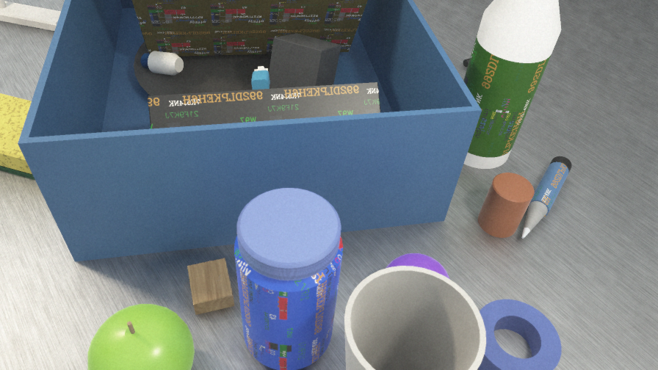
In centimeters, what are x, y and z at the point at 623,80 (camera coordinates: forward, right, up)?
(62.6, 35.2, 12.5)

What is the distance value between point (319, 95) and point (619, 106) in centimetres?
37.7

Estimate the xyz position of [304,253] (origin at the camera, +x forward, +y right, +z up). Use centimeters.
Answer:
(27.0, -1.3, -3.5)

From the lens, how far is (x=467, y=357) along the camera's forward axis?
268 mm

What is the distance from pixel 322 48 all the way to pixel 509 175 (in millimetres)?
200

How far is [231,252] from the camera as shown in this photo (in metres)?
0.415

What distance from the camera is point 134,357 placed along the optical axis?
29.4 cm

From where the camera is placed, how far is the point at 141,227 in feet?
1.268

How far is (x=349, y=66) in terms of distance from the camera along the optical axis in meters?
0.606

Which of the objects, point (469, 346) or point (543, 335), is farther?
point (543, 335)

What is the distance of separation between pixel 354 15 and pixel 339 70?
0.077 m

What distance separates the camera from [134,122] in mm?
513

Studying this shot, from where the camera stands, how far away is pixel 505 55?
0.417 meters

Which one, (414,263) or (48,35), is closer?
(414,263)

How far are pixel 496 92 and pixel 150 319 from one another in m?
0.321

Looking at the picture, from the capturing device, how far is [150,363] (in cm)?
29.5
